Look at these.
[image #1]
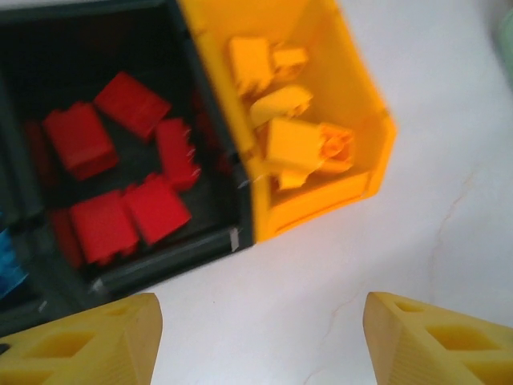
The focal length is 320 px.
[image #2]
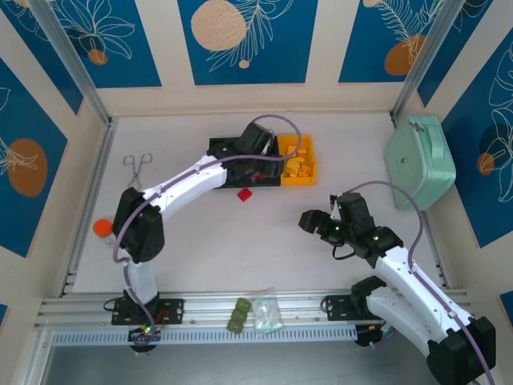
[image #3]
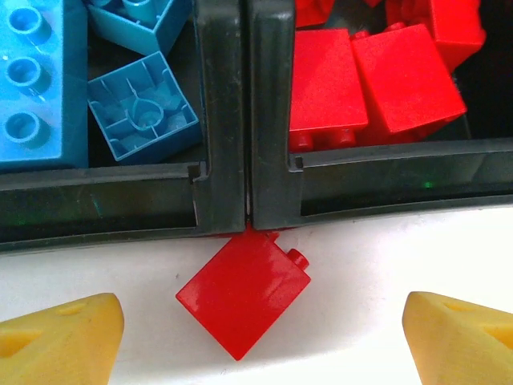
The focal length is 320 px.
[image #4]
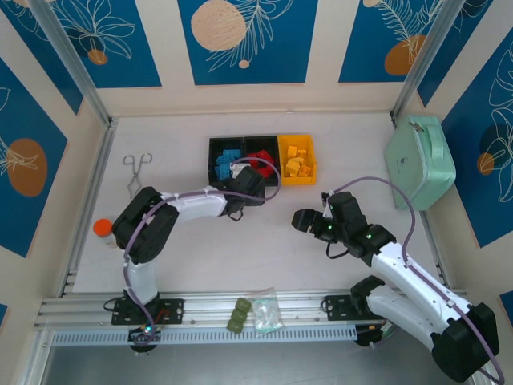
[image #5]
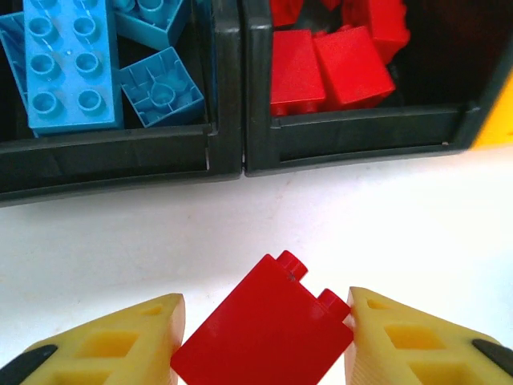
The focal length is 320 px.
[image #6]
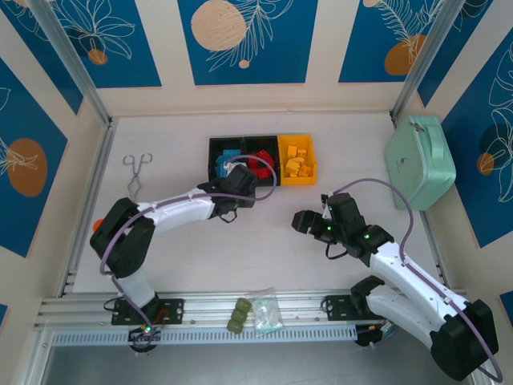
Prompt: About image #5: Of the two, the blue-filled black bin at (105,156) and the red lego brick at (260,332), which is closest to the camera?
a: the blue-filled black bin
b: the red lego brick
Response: b

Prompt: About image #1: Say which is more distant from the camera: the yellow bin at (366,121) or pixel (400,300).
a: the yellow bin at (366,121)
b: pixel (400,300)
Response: a

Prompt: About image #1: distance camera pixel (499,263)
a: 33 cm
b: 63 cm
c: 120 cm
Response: a

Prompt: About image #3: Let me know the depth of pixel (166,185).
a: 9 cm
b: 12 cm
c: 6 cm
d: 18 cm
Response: a

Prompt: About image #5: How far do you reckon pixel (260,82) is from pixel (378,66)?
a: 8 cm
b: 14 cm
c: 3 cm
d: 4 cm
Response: a

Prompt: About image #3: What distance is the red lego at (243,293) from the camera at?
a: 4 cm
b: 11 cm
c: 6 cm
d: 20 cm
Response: b

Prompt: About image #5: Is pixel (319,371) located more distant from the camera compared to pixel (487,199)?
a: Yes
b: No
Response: b

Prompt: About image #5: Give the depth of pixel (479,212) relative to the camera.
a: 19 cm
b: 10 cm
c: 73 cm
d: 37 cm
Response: a

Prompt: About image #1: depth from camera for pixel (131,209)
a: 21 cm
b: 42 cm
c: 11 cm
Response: a

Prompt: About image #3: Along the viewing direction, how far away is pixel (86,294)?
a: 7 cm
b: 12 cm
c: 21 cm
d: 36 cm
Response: b

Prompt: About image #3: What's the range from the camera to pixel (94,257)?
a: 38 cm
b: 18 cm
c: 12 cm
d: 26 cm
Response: c

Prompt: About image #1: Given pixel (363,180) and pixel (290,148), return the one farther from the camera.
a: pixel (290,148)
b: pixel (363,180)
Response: b

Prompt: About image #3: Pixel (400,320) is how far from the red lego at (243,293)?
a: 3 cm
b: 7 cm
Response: b

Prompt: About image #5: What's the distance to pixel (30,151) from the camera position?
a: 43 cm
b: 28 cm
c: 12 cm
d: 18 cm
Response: c

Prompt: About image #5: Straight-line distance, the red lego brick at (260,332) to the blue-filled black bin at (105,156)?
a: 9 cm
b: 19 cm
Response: a

